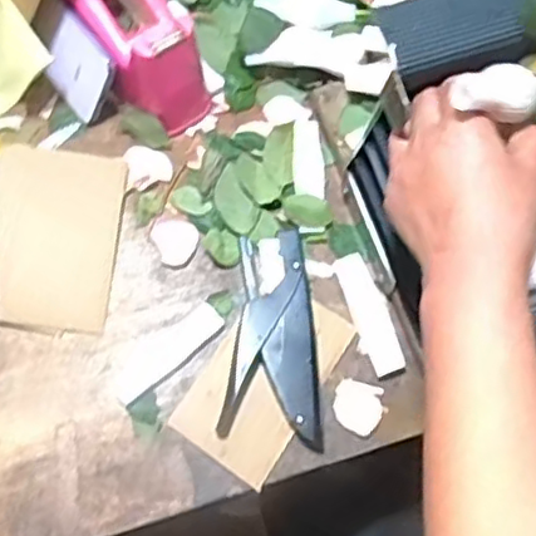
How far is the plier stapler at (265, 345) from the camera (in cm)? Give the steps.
Edge pixels: (295, 228), (295, 435)
Real size ~ 15.2 cm
Apparent size = 435 - 228 = 207 px
Focal length ~ 760 px
Distance = focal length * real size / apparent size = 760 * 15.2 / 207 = 55.8 cm
